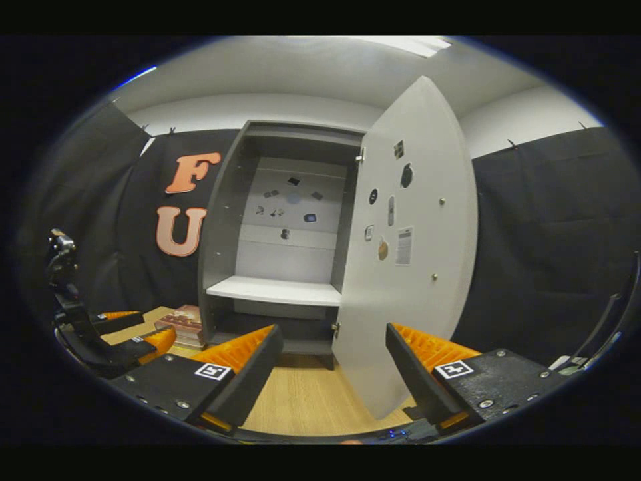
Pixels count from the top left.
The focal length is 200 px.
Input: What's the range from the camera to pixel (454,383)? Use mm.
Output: Somewhere near 44 mm.
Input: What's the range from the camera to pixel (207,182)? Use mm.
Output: Somewhere near 850 mm.
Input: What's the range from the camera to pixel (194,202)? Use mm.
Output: Somewhere near 835 mm.
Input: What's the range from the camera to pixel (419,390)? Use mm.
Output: Somewhere near 59 mm.
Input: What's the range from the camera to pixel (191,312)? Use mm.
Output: Somewhere near 596 mm.
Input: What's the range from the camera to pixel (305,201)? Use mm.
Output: Somewhere near 818 mm.
